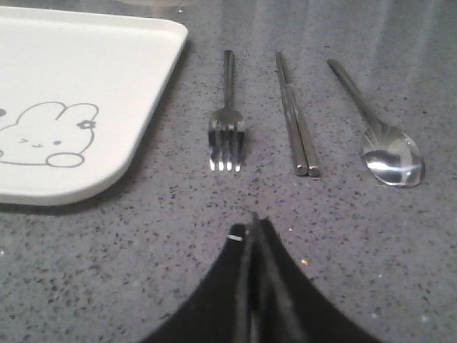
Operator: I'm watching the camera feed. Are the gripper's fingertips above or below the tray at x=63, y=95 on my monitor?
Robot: below
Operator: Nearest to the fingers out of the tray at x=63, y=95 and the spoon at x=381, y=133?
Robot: spoon
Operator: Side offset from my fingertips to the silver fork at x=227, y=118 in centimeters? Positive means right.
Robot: -1.6
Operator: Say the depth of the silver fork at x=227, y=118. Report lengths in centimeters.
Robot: 24.2
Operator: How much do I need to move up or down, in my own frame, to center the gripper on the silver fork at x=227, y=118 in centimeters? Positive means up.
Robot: 0.3
